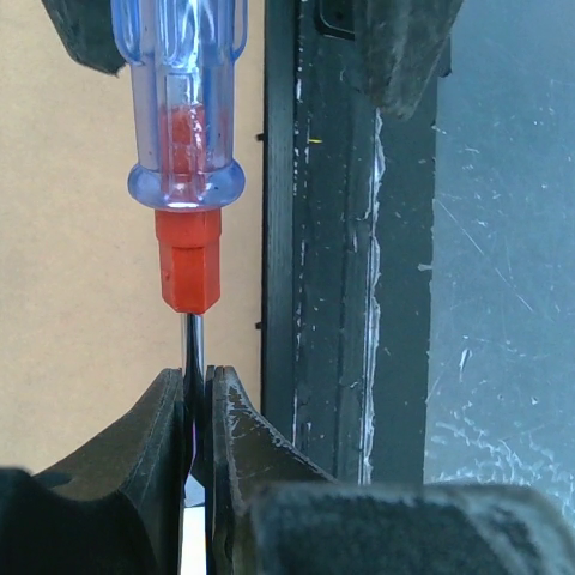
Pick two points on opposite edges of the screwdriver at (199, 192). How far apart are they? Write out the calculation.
Physical size ≈ 2.0 cm
Edge pixels: (129, 192), (242, 192)
Size in pixels = 242 - 129 = 113 px
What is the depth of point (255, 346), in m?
0.32
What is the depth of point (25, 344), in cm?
27.5
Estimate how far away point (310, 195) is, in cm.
35.2
